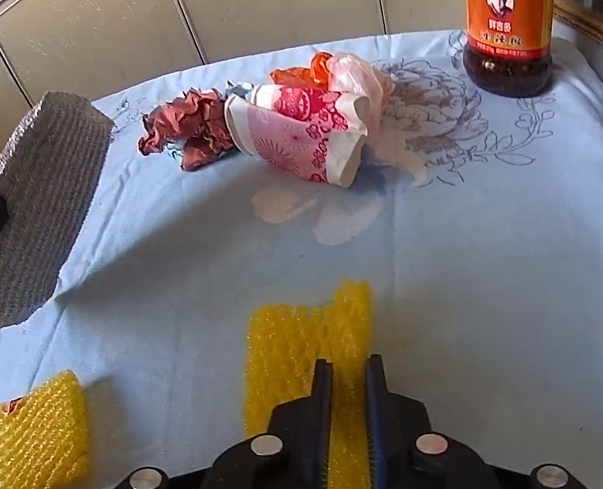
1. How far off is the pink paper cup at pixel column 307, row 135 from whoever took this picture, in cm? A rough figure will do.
About 19 cm.
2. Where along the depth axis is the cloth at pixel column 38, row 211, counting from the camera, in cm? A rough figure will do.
About 16 cm.
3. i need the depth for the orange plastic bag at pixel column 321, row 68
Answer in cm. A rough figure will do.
About 22 cm.
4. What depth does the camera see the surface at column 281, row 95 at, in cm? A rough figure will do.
About 22 cm.
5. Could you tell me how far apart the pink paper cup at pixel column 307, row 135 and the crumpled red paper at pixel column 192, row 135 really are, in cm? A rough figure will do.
About 9 cm.
